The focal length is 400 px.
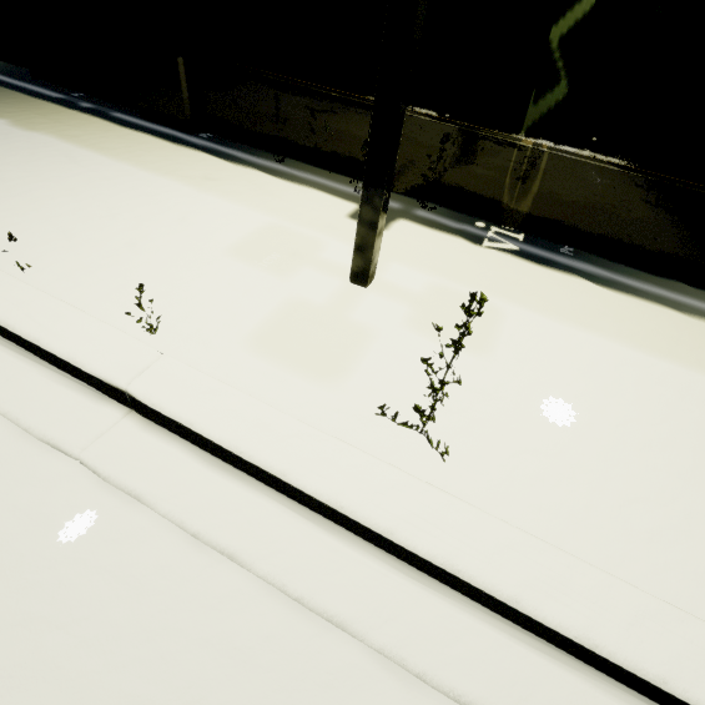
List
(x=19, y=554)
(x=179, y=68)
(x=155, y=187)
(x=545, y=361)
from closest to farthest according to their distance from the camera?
(x=19, y=554), (x=545, y=361), (x=155, y=187), (x=179, y=68)

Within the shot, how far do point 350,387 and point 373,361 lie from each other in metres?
0.32

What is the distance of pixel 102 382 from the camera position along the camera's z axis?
8.46ft

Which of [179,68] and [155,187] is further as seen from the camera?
[179,68]

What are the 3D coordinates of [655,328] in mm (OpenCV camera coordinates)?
(2763, -224, 3619)

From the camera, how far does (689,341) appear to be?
11.7 feet

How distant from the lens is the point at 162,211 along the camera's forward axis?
4023 millimetres

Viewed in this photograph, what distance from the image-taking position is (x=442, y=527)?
209 centimetres

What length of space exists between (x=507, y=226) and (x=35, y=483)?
4917mm

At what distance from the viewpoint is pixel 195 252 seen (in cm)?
358

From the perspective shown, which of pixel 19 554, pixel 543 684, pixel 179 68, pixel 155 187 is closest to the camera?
pixel 543 684

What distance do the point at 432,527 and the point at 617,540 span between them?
3.38 ft

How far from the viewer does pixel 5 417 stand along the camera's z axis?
2.51 meters

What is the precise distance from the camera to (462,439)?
253 centimetres

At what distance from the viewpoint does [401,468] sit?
2.34 metres

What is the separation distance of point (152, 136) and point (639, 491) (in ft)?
21.6

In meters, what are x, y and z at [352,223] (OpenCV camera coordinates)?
(0.00, -1.41, 4.30)

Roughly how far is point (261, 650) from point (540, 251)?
4332 millimetres

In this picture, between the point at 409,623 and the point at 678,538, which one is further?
the point at 678,538

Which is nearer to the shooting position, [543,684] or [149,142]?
[543,684]

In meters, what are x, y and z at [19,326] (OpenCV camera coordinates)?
(-2.25, -0.18, 2.70)

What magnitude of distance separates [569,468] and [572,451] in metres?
0.13

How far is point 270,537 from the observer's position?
2176mm
